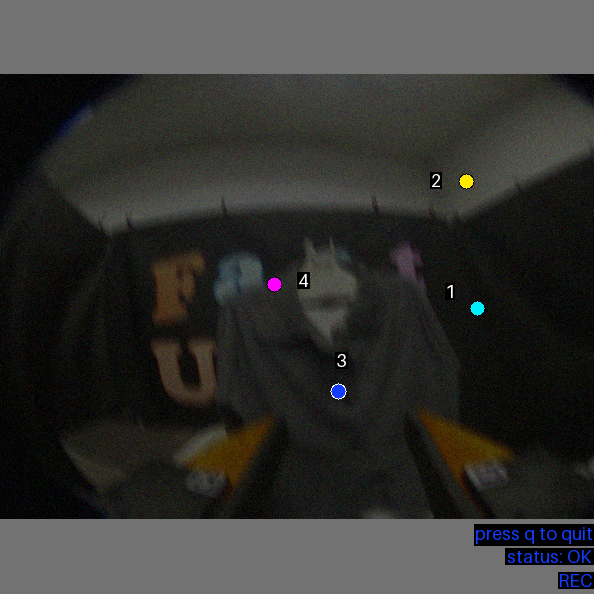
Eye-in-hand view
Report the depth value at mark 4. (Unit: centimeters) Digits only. 47.4
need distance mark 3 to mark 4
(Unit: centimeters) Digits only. 25.5
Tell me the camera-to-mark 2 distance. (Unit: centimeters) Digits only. 158.2
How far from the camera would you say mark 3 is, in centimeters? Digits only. 39.2
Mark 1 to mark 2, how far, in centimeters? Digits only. 144.6
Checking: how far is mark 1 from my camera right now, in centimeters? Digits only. 111.5
